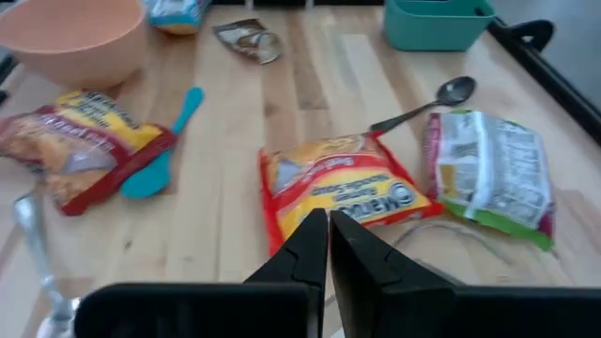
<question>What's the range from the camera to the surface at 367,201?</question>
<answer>Maybe 249 mm.</answer>
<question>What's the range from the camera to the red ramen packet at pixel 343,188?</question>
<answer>Maybe 255 mm.</answer>
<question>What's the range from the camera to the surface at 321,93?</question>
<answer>Maybe 401 mm.</answer>
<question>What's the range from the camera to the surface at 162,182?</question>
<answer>Maybe 290 mm.</answer>
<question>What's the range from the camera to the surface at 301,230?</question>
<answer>Maybe 84 mm.</answer>
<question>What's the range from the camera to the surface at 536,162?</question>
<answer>Maybe 284 mm.</answer>
